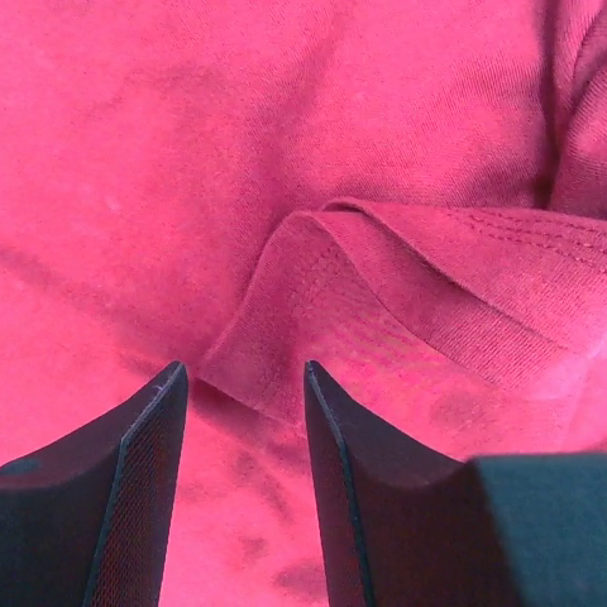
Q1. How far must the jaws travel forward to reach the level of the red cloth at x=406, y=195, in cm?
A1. 3.8

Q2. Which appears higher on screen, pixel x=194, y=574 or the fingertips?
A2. the fingertips

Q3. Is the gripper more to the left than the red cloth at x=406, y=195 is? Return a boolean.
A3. true

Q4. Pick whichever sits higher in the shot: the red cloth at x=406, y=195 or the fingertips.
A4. the red cloth at x=406, y=195

